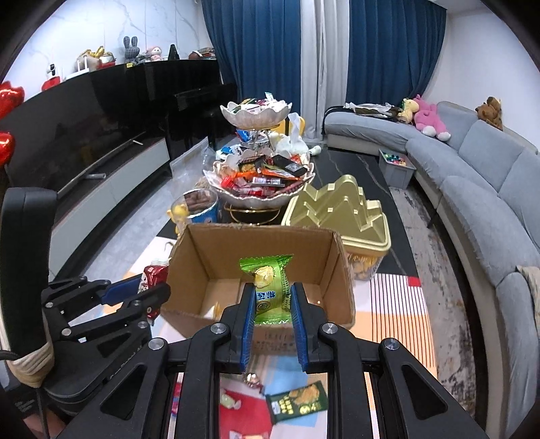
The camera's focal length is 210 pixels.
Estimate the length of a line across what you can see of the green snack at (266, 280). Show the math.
Real span ≈ 3.9 cm
Edge pixels: (265, 256), (270, 322)
Span in the image = √((270 - 265)² + (322 - 256)²) = 66 px
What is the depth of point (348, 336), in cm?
6.9
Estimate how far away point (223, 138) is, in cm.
209.7
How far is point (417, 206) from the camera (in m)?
1.27
